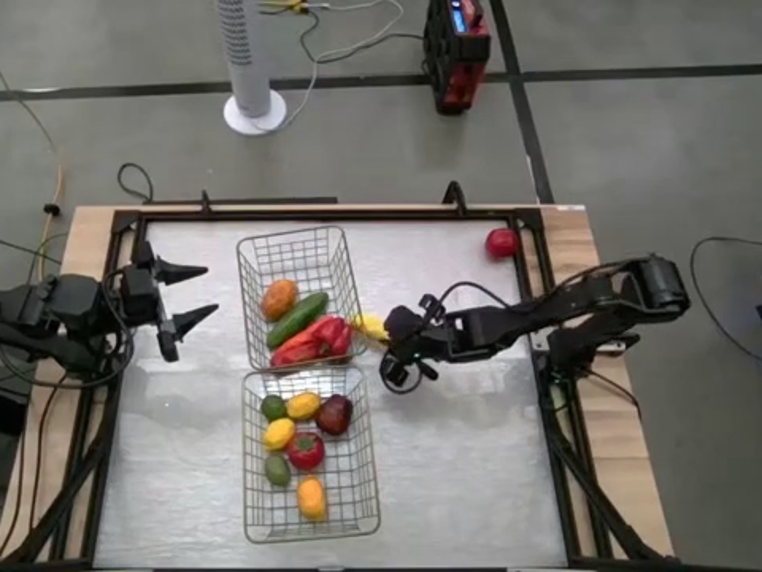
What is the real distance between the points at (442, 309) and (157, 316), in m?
0.520
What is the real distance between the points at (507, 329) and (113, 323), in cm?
58.0
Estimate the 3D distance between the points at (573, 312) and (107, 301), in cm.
66.0
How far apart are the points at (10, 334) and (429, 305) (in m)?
0.738
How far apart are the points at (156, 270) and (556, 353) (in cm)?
70.5
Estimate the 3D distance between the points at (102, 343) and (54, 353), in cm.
7.9
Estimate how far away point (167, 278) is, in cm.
78.9
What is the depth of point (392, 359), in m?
0.911
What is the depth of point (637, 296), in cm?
70.8
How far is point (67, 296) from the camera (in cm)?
64.6
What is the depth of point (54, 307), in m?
0.639
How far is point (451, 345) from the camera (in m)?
0.807
